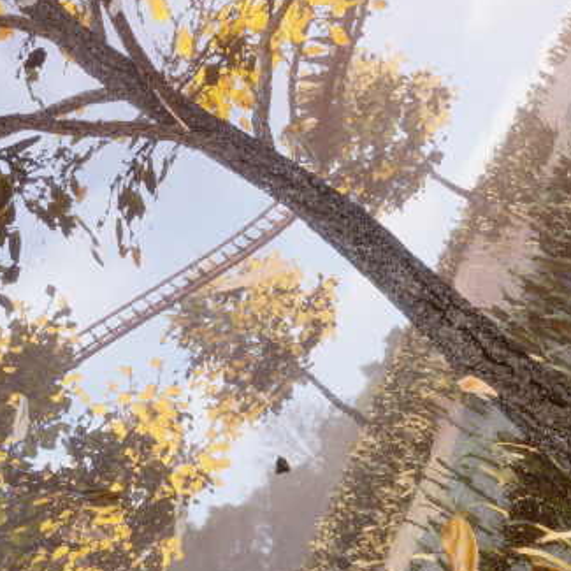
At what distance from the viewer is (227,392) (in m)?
36.5

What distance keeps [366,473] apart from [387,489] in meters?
7.83

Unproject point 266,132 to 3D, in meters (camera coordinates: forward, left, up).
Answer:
(4.70, 0.16, 1.35)

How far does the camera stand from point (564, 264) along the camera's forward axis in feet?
40.6

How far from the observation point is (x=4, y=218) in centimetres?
678

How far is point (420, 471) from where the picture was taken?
19.1 metres

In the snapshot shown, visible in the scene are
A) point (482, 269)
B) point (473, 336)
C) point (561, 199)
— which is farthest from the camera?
point (482, 269)

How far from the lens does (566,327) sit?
33.2 feet

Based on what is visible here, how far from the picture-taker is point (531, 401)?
4.33 meters

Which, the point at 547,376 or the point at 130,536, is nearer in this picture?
the point at 547,376

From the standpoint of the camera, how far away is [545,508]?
771 centimetres

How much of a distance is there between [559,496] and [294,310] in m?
27.4

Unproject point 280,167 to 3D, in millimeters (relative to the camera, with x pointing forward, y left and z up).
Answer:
(4480, 40, 990)

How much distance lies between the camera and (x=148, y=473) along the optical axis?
2351 centimetres

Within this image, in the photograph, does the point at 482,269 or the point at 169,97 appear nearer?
the point at 169,97

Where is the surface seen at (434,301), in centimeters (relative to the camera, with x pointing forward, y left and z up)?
(430, -113, -8)

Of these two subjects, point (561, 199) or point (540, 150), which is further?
point (540, 150)

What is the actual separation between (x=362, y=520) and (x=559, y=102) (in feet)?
67.9

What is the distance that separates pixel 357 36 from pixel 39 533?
20.1m

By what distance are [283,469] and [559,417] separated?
2.21 metres

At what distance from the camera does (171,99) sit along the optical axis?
177 inches

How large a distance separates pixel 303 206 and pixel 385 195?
24597mm

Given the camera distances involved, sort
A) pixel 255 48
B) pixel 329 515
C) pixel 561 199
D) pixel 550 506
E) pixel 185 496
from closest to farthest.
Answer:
pixel 255 48, pixel 550 506, pixel 561 199, pixel 185 496, pixel 329 515
